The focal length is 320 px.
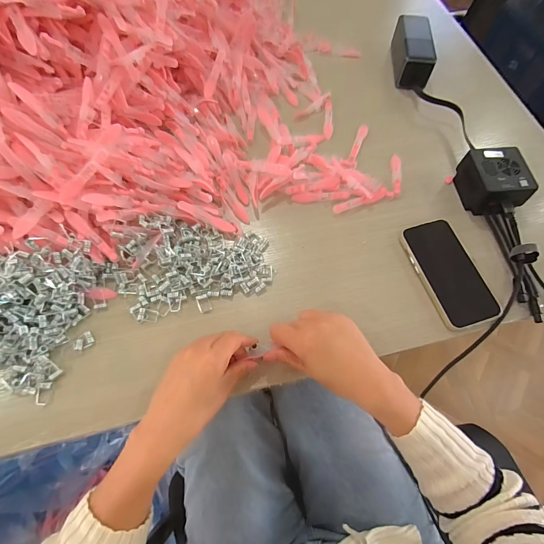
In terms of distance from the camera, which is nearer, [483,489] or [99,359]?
[483,489]

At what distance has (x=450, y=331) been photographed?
360 mm

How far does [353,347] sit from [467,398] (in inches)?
40.14

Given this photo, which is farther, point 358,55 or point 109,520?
point 358,55

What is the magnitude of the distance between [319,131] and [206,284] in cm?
31.7

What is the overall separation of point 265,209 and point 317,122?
0.643 feet

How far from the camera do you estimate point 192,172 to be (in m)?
0.44

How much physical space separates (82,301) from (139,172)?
0.580 feet

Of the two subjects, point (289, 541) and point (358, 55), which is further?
point (358, 55)

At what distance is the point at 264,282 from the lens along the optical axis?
38.8 centimetres

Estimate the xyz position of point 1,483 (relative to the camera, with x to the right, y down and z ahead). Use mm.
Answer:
(-551, 434, 642)

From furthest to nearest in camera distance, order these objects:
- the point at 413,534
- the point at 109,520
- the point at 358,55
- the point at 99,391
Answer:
the point at 358,55 > the point at 413,534 > the point at 99,391 > the point at 109,520

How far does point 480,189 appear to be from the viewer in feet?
1.35

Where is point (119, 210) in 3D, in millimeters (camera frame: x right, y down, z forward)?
(-187, -74, 407)

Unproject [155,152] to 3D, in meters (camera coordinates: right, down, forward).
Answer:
(-0.156, -0.159, 0.448)

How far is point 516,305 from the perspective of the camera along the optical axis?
379mm

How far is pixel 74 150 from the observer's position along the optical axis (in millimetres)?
397

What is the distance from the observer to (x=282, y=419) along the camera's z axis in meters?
0.41

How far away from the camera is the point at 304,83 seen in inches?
22.12

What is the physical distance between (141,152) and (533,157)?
2.038 feet

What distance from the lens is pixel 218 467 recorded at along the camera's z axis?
359mm

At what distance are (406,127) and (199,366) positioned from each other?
0.50m

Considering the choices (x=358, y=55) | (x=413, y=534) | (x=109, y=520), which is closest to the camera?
(x=109, y=520)
